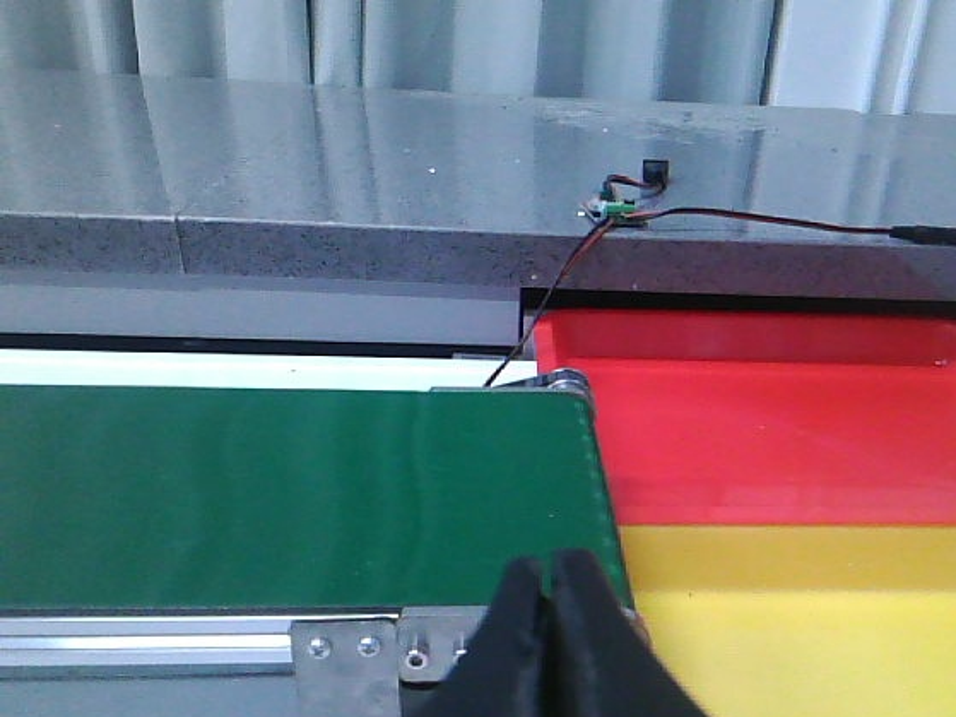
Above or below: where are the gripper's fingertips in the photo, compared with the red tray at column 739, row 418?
Below.
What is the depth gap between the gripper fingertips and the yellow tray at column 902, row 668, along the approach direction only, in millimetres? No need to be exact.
183 mm.
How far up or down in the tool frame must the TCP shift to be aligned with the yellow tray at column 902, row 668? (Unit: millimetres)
Down 156 mm.
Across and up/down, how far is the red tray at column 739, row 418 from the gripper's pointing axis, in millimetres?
Right 124 mm, down 131 mm.
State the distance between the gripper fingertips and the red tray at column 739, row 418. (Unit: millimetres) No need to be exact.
431 mm.
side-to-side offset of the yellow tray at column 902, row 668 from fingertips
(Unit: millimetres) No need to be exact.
Right 145 mm.
